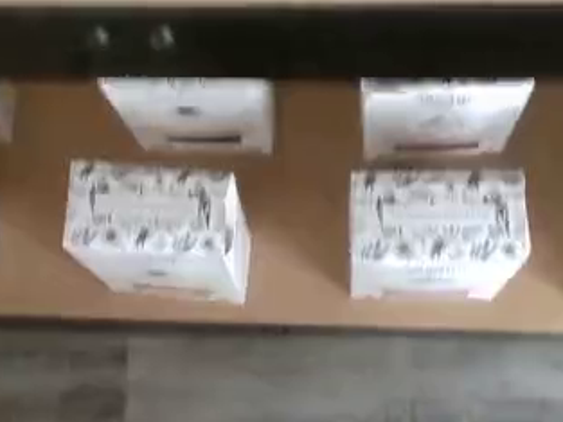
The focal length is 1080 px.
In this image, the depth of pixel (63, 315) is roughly 0.964 m.
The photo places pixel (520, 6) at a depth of 0.317 m.
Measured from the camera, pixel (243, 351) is 1.013 m away.
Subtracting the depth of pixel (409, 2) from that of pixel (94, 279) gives 0.656 m.
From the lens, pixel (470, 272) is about 0.818 m away.
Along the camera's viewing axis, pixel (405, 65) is 0.358 m out.
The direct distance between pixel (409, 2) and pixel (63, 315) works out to 0.705 m.
